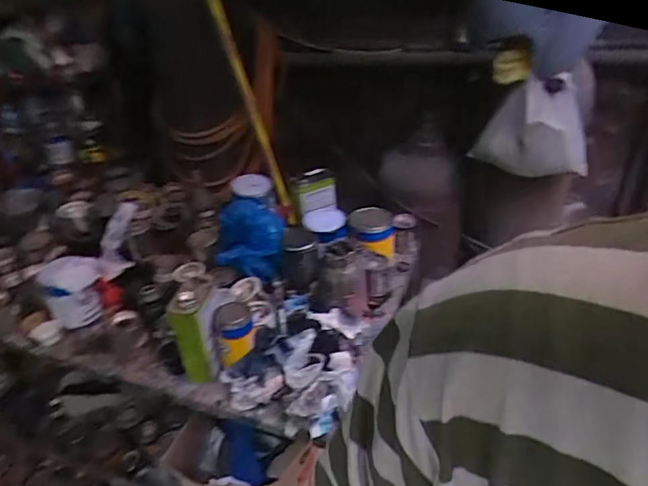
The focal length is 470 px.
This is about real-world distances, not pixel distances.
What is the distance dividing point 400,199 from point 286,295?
0.453 metres

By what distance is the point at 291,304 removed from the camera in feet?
3.368

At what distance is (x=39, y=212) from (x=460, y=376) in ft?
4.211

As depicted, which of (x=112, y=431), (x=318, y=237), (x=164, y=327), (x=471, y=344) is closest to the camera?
(x=471, y=344)

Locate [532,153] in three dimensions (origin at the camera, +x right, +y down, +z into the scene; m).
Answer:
(0.475, -0.204, 1.076)

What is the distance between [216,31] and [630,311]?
1219 mm

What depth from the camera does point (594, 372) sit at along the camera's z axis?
6.58 inches

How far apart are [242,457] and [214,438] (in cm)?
8.0

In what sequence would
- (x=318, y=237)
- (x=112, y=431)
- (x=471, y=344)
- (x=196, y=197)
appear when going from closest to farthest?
(x=471, y=344), (x=318, y=237), (x=196, y=197), (x=112, y=431)

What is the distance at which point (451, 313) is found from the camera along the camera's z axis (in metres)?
0.218

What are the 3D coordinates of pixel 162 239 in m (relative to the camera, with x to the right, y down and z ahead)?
(-0.386, -0.007, 1.130)

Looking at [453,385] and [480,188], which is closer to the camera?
[453,385]

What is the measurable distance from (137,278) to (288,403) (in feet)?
1.649

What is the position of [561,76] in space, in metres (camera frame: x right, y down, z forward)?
(0.522, -0.364, 1.038)

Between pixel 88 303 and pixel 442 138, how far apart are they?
954 millimetres

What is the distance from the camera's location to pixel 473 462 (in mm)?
205

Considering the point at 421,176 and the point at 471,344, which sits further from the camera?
the point at 421,176

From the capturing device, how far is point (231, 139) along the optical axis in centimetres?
158.5

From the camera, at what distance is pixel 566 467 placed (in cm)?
17.4

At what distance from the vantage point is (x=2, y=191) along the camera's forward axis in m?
1.213

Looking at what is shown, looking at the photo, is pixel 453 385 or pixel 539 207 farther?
pixel 539 207

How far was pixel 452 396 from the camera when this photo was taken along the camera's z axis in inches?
8.09

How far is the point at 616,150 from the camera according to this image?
4.815 ft
